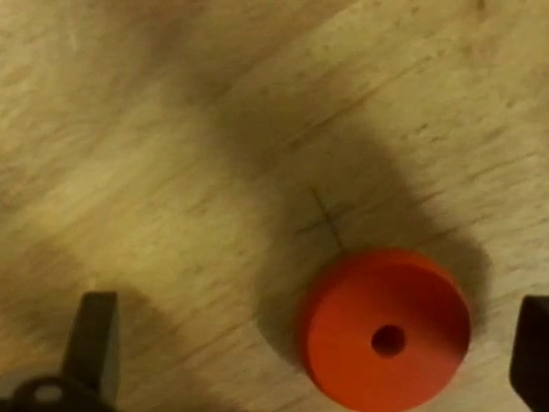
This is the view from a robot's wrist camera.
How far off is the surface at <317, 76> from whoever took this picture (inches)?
around 6 inches
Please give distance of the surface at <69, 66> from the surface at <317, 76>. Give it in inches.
around 2 inches
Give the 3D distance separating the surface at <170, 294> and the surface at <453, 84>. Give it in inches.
around 3 inches
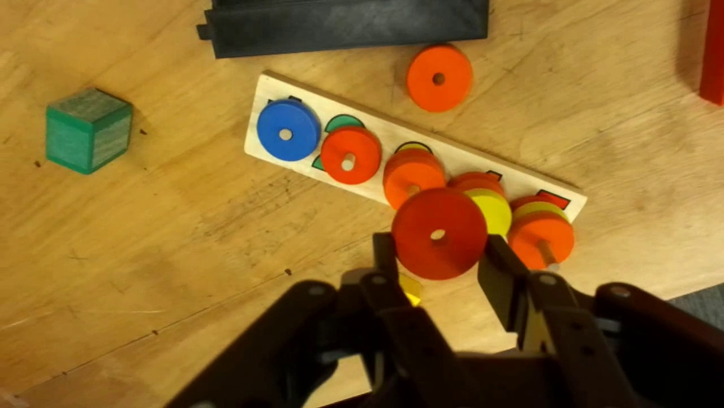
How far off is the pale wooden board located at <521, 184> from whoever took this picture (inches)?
around 10 inches
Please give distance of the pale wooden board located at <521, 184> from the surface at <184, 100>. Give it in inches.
around 9 inches
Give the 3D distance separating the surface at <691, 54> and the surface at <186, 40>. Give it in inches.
around 11 inches
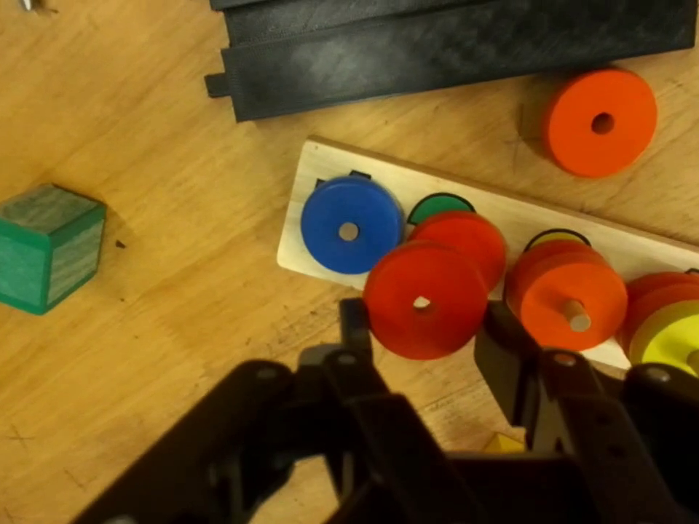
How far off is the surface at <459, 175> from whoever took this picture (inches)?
around 8 inches
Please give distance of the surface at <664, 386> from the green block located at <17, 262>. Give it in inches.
around 8 inches
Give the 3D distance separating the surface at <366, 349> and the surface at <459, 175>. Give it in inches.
around 4 inches
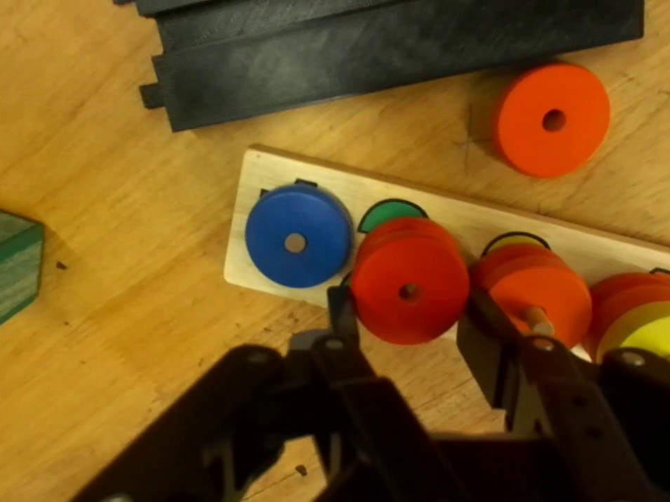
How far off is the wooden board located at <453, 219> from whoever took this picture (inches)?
around 7 inches
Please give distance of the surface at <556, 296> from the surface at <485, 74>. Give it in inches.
around 3 inches
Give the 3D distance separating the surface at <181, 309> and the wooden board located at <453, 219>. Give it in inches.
around 5 inches
